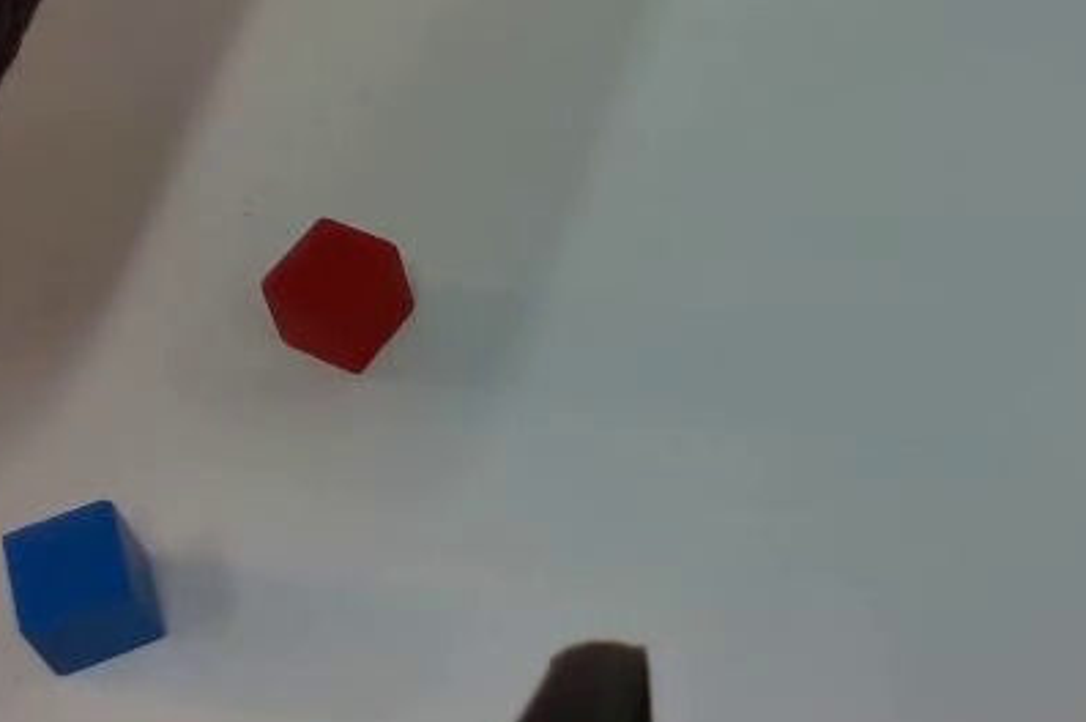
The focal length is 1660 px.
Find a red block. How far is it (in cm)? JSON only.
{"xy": [337, 296], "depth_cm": 47.9}
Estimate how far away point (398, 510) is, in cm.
46.3
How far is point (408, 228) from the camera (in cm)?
53.2
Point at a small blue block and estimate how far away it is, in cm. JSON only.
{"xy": [83, 583], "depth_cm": 41.7}
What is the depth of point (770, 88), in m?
0.569
